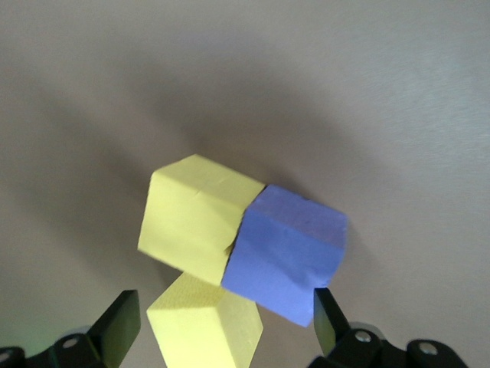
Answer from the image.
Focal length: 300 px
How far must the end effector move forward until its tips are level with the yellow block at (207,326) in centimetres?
3.0cm
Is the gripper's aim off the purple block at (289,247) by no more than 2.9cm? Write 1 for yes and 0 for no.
0
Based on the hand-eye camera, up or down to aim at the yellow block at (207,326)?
down
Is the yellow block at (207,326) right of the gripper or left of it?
left
